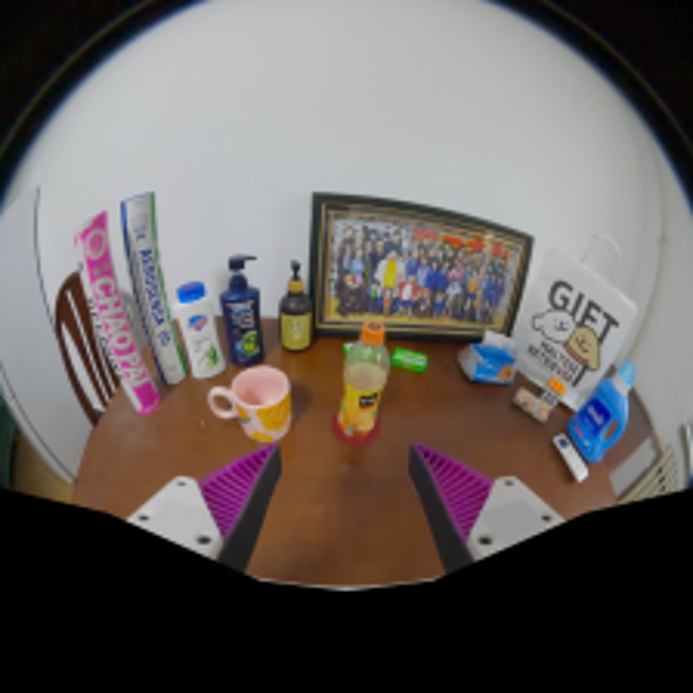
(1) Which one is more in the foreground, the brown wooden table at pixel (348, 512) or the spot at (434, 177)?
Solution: The brown wooden table at pixel (348, 512).
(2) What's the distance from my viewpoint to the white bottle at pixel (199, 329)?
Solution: ~46.2 cm.
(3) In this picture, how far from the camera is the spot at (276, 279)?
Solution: ~68.7 cm.
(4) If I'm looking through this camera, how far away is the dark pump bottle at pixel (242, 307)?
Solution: ~48.7 cm.
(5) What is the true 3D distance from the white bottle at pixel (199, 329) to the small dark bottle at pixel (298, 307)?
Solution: ~21.0 cm.
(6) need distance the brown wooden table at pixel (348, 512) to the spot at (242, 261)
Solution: ~45.6 cm.
